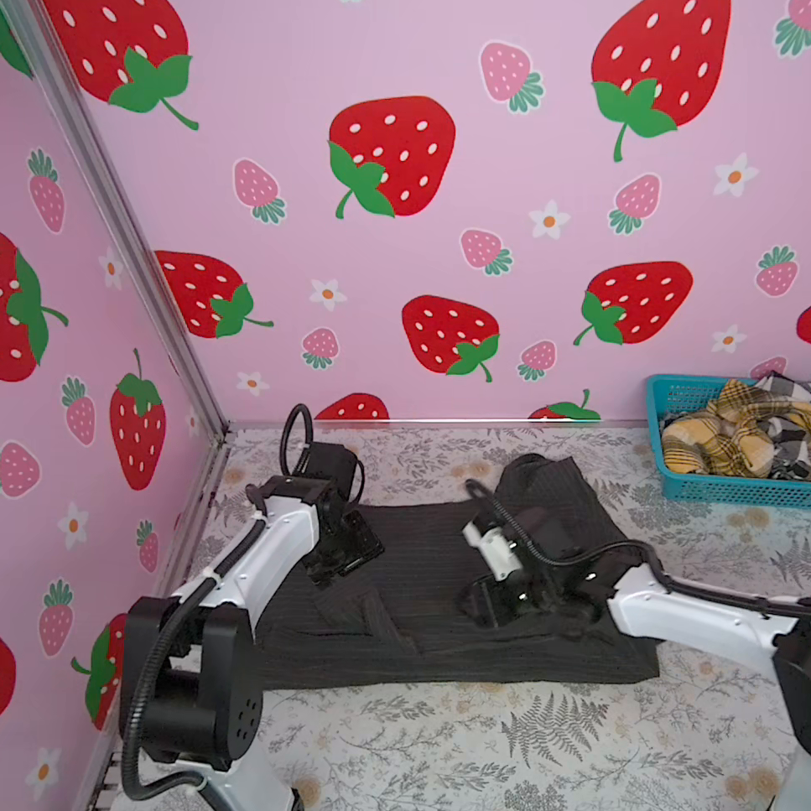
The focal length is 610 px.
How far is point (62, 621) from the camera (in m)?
0.812
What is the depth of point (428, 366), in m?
1.171
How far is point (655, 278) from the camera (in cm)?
101.7
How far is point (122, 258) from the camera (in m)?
0.946
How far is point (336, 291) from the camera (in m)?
1.050
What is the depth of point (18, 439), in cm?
73.0
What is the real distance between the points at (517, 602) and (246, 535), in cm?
34.1
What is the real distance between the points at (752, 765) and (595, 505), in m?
0.469
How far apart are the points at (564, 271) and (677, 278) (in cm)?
18.8
